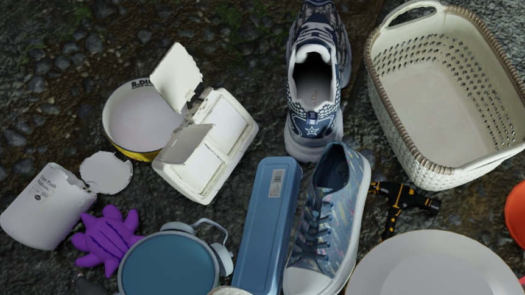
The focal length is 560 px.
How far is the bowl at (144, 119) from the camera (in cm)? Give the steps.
Endpoints: (159, 93), (114, 147)
Physical size ≈ 9.8 cm
Size in the image = sqrt((159 - 114)^2 + (147 - 93)^2) = 70 px
Depth = focal length * physical size / size in the image = 560 * 9.8 / 70 = 78.4 cm
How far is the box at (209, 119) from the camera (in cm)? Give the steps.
Endpoints: (150, 73), (239, 162)
Physical size ≈ 16.0 cm
Size in the image = sqrt((239 - 150)^2 + (162 - 73)^2) = 126 px
Depth = focal length * physical size / size in the image = 560 * 16.0 / 126 = 71.1 cm
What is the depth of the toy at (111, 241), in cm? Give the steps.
Endpoints: (108, 204), (108, 278)
Physical size ≈ 9.6 cm
Size in the image = 278 - 204 = 74 px
Depth = focal length * physical size / size in the image = 560 * 9.6 / 74 = 72.6 cm
